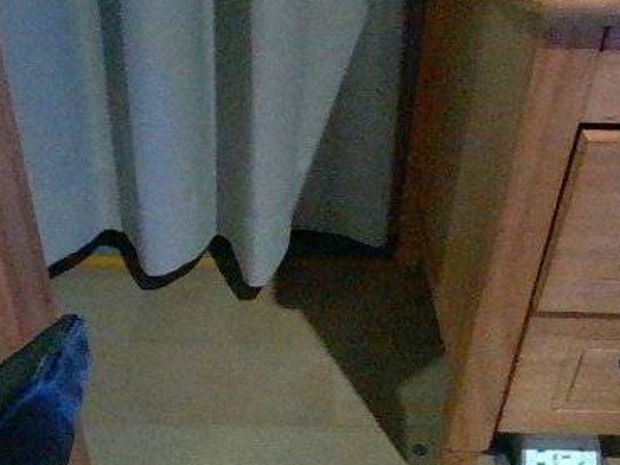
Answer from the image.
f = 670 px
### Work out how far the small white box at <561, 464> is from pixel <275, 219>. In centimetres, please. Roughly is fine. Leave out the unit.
41

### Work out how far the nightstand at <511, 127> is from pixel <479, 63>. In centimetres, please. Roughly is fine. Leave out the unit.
11

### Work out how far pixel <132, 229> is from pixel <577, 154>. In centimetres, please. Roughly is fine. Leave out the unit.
61

